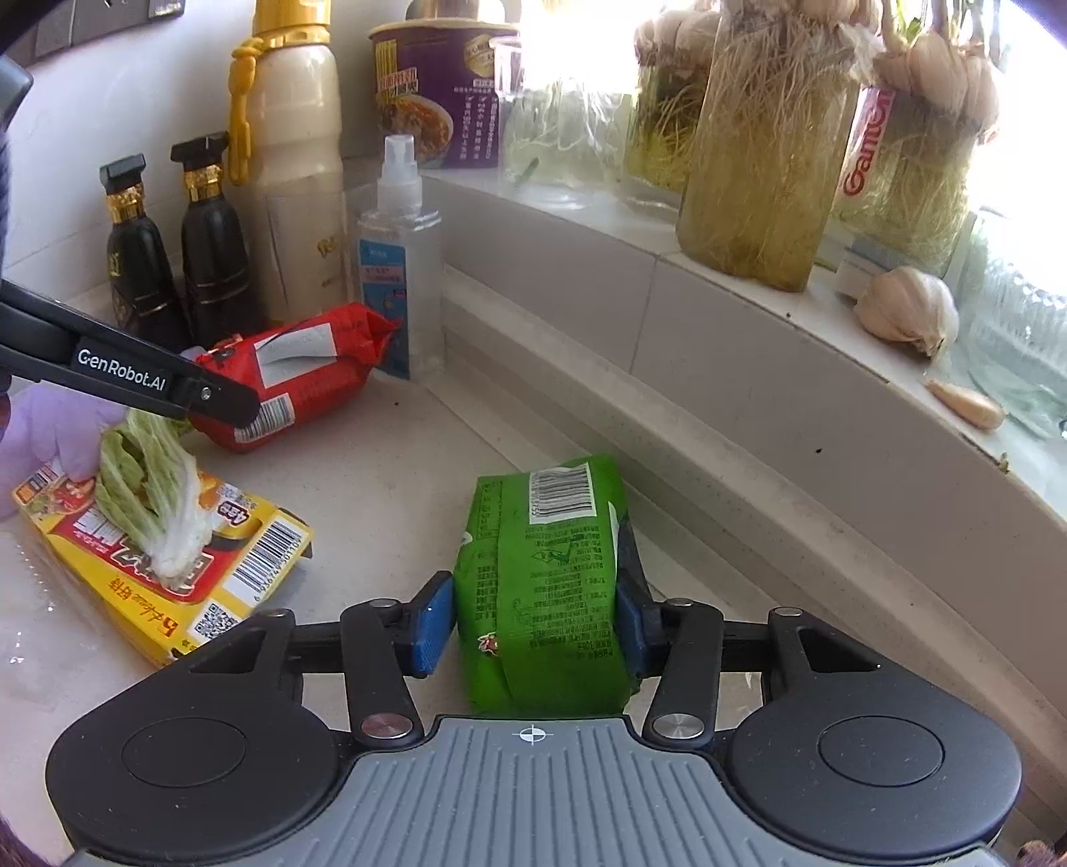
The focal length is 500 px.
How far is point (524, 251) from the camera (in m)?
0.222
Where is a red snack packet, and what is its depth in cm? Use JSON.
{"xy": [305, 368], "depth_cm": 21.0}
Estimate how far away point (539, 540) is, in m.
0.138
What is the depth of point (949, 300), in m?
0.126
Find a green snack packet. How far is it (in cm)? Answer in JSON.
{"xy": [535, 564], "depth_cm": 13.1}
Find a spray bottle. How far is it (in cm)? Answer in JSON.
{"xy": [401, 272], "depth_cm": 22.8}
